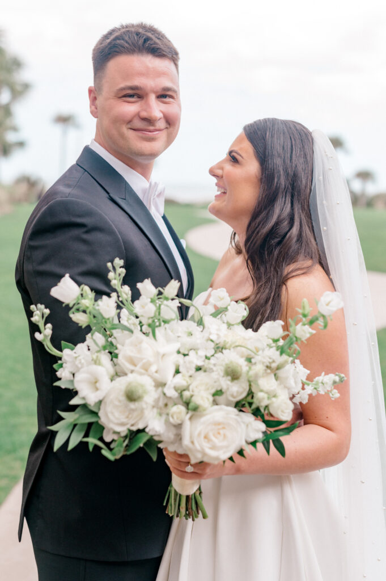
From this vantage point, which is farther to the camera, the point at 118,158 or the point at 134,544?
the point at 118,158

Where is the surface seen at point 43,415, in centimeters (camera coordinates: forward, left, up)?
(219, 54, -45)

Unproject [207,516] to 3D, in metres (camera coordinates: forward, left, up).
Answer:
(1.91, -0.04, -0.71)

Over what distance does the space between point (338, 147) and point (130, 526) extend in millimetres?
28410

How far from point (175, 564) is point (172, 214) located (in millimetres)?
22884

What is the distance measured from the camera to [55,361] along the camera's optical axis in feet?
6.79

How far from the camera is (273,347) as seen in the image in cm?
159

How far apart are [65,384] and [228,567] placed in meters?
0.98

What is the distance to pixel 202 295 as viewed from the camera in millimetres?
2797

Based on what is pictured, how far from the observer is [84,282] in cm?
196

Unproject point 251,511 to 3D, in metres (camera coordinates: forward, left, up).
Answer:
(2.15, -0.21, -0.78)

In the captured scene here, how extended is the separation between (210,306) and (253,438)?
0.40m

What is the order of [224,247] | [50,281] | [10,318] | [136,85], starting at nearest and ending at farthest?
[50,281]
[136,85]
[10,318]
[224,247]

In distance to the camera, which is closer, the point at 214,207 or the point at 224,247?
the point at 214,207

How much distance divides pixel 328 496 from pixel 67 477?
3.12 feet

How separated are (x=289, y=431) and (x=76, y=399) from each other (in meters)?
0.58

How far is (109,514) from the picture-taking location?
2090 mm

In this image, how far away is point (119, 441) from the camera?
1539 millimetres

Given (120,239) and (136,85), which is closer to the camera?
(120,239)

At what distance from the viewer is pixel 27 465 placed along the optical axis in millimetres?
2348

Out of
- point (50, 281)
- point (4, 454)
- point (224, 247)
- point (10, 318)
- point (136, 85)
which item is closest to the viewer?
point (50, 281)

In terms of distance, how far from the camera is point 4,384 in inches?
311

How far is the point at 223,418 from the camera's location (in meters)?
1.49
